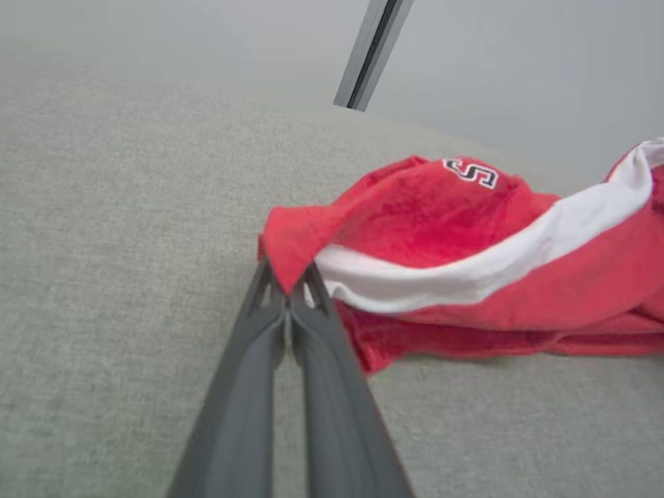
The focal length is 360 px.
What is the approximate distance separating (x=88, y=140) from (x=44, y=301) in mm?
116

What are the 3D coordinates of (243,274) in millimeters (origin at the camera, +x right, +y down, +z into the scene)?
(-41, 12, 165)

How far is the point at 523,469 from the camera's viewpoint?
0.492ft

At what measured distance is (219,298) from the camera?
0.153 metres

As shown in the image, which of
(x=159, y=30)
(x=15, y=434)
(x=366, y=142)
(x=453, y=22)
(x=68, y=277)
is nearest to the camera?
(x=15, y=434)

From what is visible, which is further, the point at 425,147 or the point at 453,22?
the point at 453,22

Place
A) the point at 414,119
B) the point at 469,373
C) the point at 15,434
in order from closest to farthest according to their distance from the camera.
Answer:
1. the point at 15,434
2. the point at 469,373
3. the point at 414,119

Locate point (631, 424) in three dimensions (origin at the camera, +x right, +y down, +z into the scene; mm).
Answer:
(148, 87, 186)

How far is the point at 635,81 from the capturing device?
745 millimetres

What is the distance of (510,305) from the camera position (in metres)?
0.144

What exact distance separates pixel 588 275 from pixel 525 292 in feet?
0.132

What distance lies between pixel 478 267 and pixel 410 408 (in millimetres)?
66

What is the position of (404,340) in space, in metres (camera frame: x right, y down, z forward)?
(0.032, 0.040, 0.162)

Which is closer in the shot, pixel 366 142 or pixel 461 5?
pixel 366 142

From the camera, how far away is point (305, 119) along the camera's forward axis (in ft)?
0.986

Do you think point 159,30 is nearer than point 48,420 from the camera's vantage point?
No

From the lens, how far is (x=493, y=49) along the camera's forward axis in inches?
26.24

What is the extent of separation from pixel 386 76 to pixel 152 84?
0.510m

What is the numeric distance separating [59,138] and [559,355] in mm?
304

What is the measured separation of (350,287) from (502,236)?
0.066 meters

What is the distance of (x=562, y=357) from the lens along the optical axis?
0.199 meters

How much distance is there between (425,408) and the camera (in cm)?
15.3

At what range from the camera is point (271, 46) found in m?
0.590
